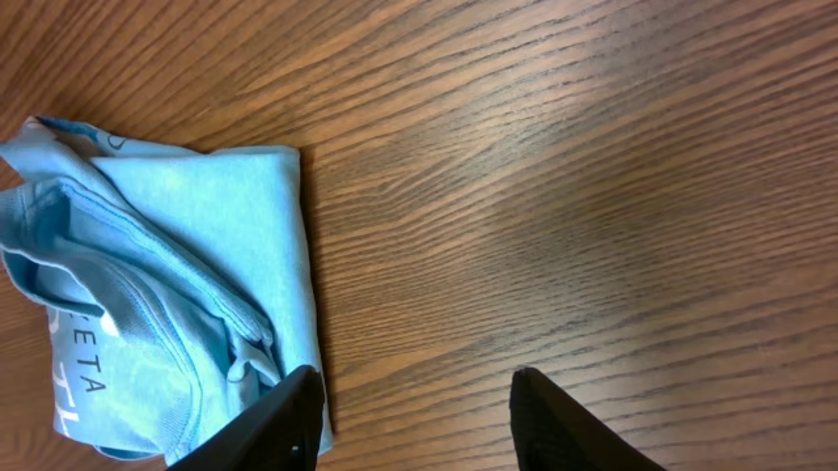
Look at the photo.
Q1. What's the distance between the gripper's fingertips and the fabric near x=152, y=236?
A1. Approx. 187 mm

